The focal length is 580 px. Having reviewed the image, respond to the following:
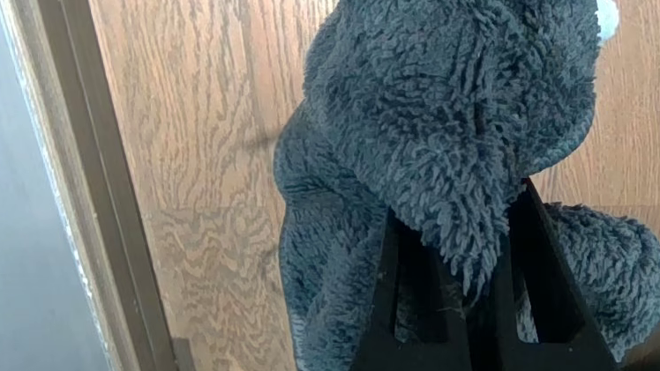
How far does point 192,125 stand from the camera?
0.528 metres

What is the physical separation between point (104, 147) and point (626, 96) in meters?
0.442

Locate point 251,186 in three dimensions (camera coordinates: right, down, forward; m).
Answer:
(-0.069, 0.001, 0.545)

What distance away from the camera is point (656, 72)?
44.3 centimetres

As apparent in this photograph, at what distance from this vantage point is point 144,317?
1.932ft

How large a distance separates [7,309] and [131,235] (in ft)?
0.441

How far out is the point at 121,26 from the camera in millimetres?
500

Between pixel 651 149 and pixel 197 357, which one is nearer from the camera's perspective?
pixel 651 149

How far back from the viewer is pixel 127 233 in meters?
0.557

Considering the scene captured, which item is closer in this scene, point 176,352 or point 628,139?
point 628,139

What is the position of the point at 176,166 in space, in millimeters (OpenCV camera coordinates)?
(-135, -17, 548)

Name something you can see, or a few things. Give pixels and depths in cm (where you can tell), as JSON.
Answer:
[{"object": "cloth", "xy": [453, 66]}, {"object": "dark baseboard strip", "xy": [92, 180], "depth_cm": 50.6}]

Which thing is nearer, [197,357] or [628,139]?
[628,139]

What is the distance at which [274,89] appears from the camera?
1.645ft

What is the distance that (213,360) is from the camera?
64.7 centimetres

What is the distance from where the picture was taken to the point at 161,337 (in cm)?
62.6

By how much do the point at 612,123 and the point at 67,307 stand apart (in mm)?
480

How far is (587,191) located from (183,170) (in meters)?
0.366
